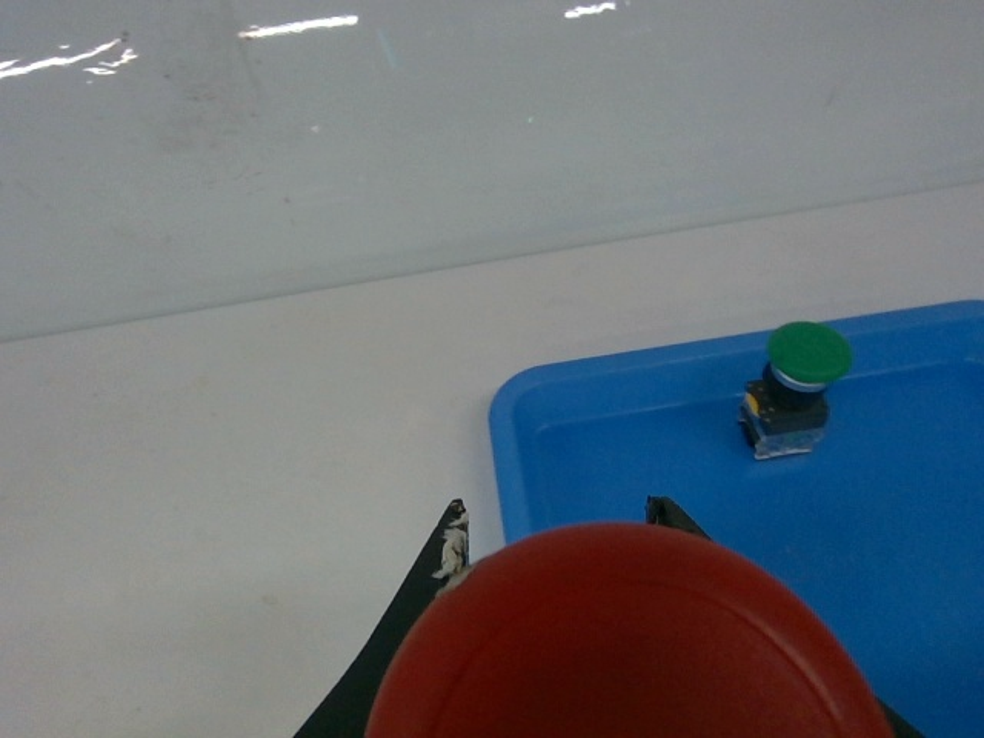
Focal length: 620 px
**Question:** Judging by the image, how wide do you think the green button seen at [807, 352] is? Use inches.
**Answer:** 1.5 in

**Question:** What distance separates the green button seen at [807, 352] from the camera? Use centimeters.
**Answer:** 29.9 cm

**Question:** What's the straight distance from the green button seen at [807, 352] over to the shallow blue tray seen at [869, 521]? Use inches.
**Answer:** 3.9 in

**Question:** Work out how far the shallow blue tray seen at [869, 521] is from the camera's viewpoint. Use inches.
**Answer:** 12.6 in

